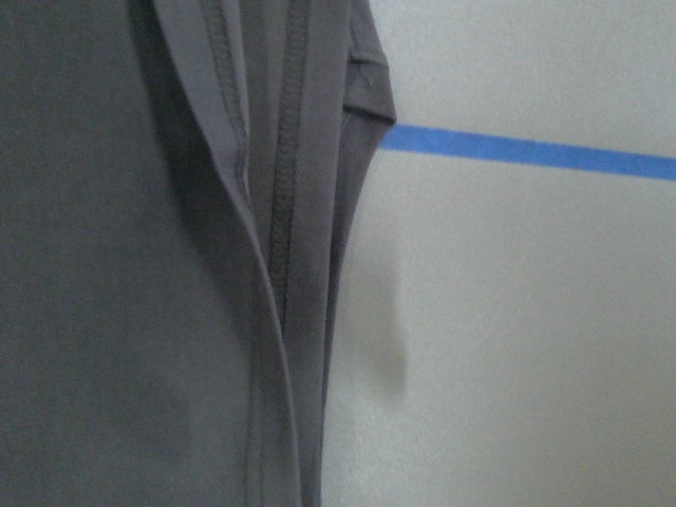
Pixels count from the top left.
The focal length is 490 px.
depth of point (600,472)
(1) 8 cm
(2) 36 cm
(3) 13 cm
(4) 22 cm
4
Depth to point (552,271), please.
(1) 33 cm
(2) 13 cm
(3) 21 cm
3
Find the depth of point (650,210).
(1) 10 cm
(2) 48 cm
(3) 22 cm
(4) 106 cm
3
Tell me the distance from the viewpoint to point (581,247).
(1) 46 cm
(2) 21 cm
2
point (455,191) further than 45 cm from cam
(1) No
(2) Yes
1
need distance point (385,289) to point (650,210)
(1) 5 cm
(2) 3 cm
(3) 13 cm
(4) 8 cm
3
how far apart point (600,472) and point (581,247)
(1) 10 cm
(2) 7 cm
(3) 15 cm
1
